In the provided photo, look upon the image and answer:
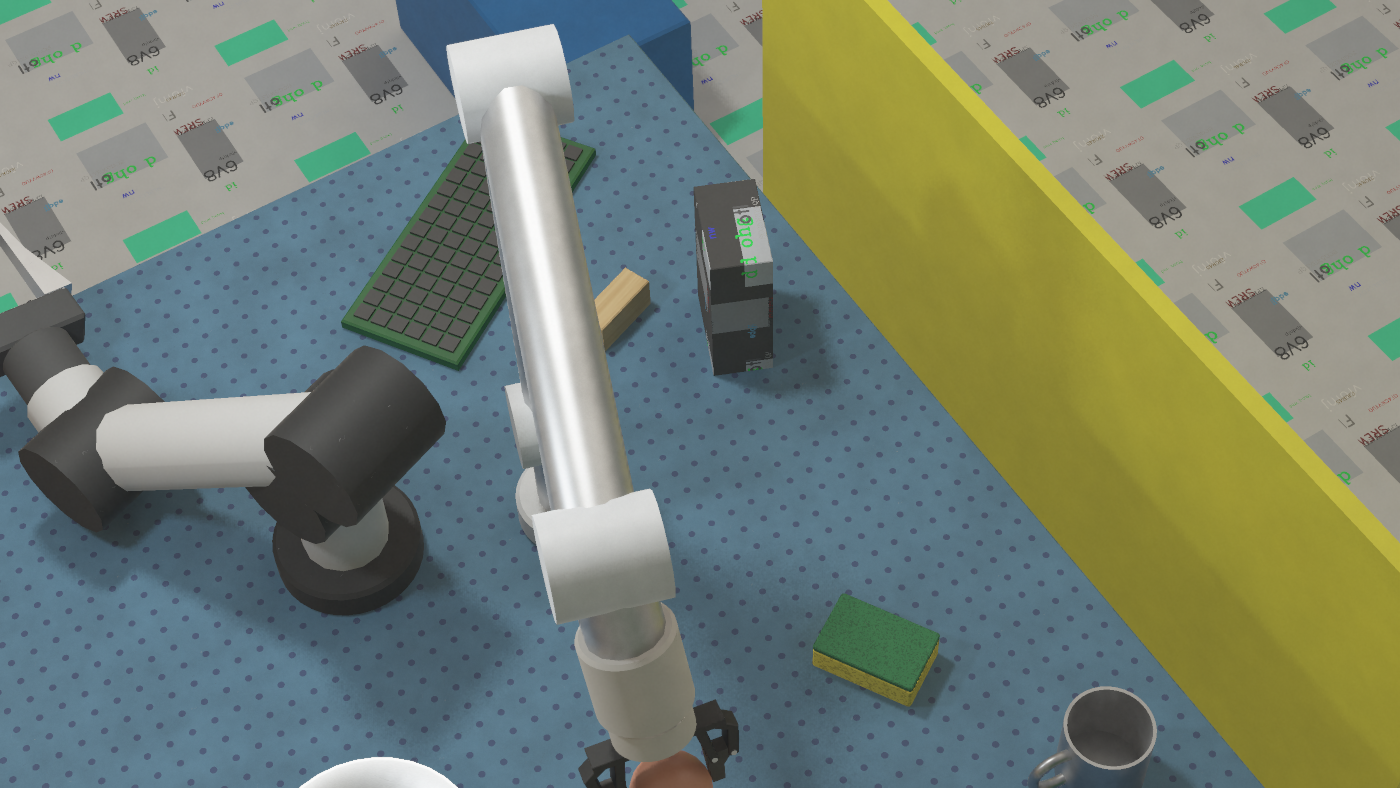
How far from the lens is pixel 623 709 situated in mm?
1622

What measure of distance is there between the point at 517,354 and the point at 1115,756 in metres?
0.619

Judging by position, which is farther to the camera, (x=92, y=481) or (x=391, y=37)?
(x=391, y=37)

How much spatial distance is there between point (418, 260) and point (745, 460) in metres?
0.398

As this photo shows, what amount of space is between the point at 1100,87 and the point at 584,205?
4.280 ft

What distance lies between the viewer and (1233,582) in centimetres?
229.1

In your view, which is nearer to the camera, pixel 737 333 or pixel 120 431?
pixel 120 431

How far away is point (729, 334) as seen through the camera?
7.301 feet

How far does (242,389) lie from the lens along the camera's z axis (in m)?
2.282

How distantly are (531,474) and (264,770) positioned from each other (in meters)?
0.361

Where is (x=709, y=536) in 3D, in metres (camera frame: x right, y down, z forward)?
(0.009, 0.131, 2.173)

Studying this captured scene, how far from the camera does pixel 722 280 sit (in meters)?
2.156

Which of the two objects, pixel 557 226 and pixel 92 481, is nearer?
pixel 557 226

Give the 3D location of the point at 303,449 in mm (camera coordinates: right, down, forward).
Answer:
(-318, 45, 1891)

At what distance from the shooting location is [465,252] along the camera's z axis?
7.718ft

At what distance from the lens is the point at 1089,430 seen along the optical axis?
241.6 centimetres

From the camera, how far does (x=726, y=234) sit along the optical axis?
2.163 meters
